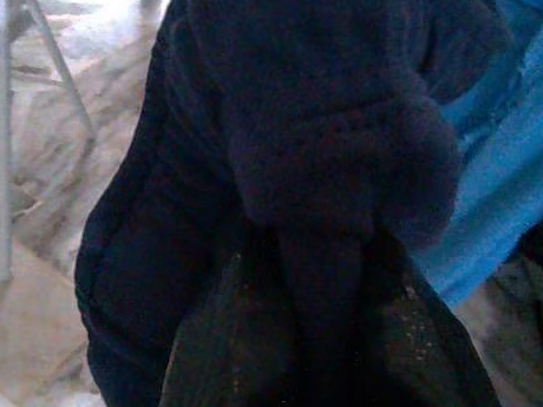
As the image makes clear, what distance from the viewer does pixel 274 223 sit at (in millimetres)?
67

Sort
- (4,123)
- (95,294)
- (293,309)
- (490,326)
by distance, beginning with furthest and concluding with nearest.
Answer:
(490,326) > (4,123) > (95,294) > (293,309)

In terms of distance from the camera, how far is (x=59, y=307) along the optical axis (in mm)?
886

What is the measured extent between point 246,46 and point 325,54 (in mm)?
13

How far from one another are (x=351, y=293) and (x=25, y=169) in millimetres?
1179

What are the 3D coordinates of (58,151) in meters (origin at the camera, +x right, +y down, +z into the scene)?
(-0.512, -0.125, 1.133)

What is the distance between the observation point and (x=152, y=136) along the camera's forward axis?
0.11 metres

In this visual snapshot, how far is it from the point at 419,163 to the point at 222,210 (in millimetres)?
44

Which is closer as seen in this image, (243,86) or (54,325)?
(243,86)

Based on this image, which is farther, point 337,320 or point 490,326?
point 490,326

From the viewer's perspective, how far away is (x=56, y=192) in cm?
105.2

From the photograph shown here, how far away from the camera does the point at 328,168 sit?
0.07 meters

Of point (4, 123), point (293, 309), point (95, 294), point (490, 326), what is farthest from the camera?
point (490, 326)

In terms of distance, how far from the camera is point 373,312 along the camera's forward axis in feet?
0.20

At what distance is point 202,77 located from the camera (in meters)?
0.08

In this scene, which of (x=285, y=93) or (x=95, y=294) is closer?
(x=285, y=93)

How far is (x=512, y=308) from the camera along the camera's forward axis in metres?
1.00

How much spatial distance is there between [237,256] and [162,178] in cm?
5.0

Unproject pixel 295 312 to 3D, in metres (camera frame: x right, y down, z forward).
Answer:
(0.003, 0.014, 0.064)

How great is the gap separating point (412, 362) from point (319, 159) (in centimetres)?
2.8

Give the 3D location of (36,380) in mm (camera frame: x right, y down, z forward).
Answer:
(-400, 300, 805)

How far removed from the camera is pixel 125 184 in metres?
0.11

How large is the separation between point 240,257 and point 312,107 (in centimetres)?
2.3
